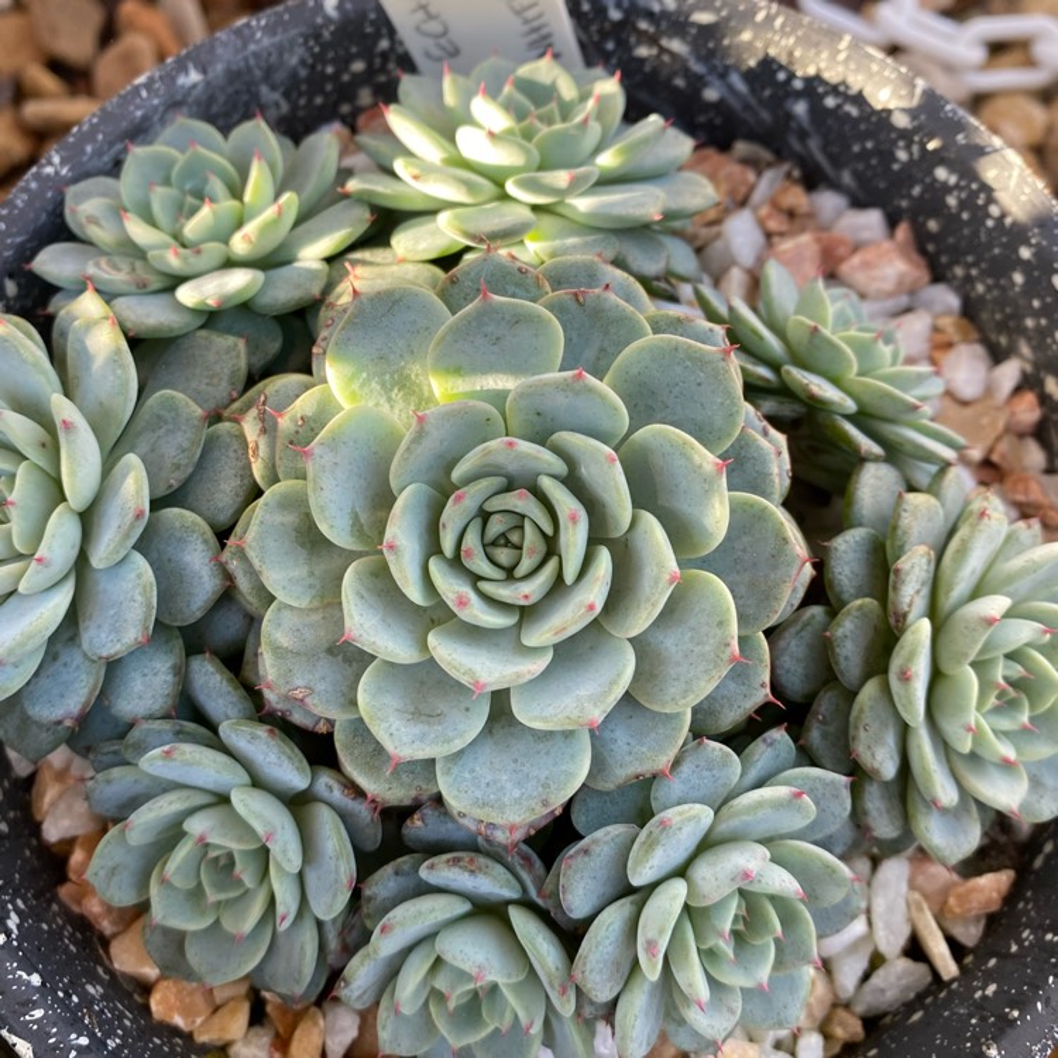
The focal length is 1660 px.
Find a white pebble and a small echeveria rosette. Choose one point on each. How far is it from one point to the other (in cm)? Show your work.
White pebble: pixel (890, 906), depth ≈ 33.1 cm
Small echeveria rosette: pixel (521, 543), depth ≈ 28.5 cm
Gap across the image ≈ 10.4 cm
Depth gap = 33.1 - 28.5 = 4.6 cm
Total distance = sqrt(gap across the image^2 + depth gap^2) = sqrt(10.4^2 + 4.6^2) = 11.4 cm
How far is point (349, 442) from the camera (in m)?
0.281
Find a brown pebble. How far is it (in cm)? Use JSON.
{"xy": [931, 937], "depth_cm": 32.6}
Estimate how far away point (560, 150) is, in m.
0.334
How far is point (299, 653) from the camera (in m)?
0.288
